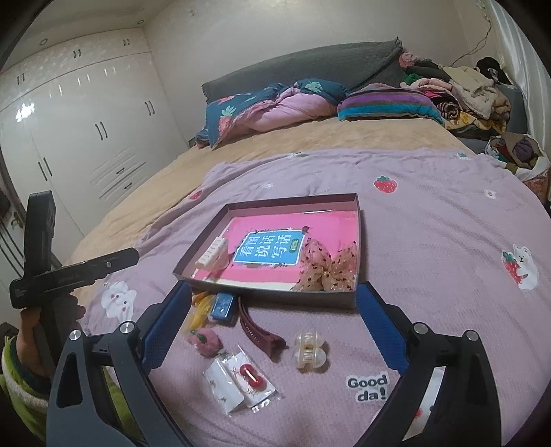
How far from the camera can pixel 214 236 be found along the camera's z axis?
18.03 inches

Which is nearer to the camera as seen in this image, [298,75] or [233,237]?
[233,237]

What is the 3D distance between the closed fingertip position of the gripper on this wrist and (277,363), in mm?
155

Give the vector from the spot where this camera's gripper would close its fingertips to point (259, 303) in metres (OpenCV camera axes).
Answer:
(-0.021, 0.076, 0.166)

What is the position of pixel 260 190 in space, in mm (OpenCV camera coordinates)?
(-37, -99, 579)

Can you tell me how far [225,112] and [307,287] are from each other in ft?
4.519

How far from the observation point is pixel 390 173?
47.5 centimetres

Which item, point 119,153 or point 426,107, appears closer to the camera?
point 426,107

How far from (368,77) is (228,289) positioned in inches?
81.13

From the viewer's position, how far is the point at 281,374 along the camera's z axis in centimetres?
20.2

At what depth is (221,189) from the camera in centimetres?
66.8

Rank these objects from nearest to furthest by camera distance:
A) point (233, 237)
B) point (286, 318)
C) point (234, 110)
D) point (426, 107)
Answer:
point (286, 318), point (233, 237), point (426, 107), point (234, 110)

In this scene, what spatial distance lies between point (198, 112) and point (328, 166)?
8.297 feet

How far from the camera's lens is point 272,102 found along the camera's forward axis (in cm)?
123.3

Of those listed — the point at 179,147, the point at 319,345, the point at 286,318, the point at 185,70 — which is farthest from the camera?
the point at 179,147

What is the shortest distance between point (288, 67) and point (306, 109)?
35.39 inches

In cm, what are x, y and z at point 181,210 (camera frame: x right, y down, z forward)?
(-28.2, -4.6, 60.4)

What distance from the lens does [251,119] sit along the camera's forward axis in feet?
4.131

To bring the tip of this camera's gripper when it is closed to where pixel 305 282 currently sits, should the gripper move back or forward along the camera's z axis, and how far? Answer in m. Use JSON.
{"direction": "forward", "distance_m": 0.134}

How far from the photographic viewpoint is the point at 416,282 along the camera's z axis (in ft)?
0.769

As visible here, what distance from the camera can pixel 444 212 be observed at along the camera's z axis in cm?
30.7

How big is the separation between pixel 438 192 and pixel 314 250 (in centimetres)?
32.8

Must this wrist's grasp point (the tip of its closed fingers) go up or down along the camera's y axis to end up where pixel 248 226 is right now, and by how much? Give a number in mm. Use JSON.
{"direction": "up", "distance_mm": 35}

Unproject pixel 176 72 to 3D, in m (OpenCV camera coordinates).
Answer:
(-1.286, -2.045, 2.040)

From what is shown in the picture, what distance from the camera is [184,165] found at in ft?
4.183

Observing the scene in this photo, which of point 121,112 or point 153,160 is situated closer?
point 121,112

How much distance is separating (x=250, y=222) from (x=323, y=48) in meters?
2.038
